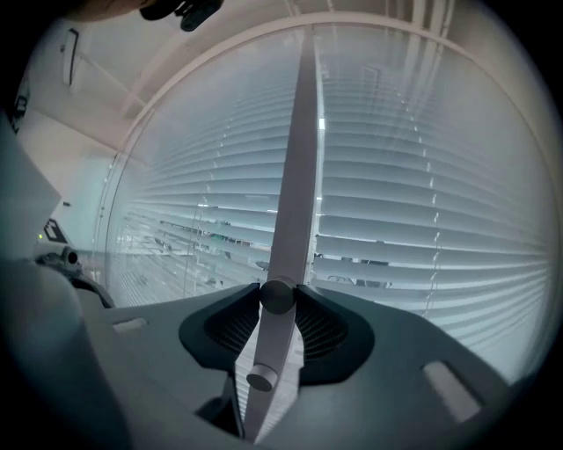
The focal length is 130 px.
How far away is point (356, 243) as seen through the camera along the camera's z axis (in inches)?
5.25

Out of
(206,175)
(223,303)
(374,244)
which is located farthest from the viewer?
(206,175)

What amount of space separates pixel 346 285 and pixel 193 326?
5.51 inches

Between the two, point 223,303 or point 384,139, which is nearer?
point 223,303

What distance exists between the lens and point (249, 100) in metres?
0.243

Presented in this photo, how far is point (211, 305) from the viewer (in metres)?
0.063

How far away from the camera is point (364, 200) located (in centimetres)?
13.8

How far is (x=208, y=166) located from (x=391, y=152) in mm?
311

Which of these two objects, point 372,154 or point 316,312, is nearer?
point 316,312

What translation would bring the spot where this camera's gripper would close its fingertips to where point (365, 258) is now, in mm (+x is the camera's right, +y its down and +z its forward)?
(98, -13, 21)

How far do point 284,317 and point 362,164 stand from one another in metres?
0.189

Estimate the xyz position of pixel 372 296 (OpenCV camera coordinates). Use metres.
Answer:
(0.100, 0.082, 0.118)

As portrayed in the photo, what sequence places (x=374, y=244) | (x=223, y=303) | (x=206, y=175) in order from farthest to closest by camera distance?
(x=206, y=175)
(x=374, y=244)
(x=223, y=303)

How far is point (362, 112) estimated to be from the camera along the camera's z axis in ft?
0.507

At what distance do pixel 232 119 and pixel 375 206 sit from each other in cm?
32.4

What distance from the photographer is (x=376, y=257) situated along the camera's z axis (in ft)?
0.410

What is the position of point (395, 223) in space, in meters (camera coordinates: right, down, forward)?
(0.129, 0.002, 0.124)

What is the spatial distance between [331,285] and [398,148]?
199 millimetres

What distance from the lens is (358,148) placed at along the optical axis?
149 mm

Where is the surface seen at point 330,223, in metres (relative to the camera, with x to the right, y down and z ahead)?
(0.055, 0.002, 0.144)

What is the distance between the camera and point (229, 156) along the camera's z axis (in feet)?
0.740

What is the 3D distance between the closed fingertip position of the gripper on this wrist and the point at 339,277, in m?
0.074

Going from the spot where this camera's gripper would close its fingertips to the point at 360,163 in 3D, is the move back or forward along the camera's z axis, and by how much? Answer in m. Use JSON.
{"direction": "forward", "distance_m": 0.039}

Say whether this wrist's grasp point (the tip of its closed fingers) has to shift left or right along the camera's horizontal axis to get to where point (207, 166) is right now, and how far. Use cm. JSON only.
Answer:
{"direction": "left", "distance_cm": 14.5}

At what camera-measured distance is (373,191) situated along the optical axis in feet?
0.448

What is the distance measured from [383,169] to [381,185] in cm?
2.4

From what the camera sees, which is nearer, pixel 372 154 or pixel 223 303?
pixel 223 303
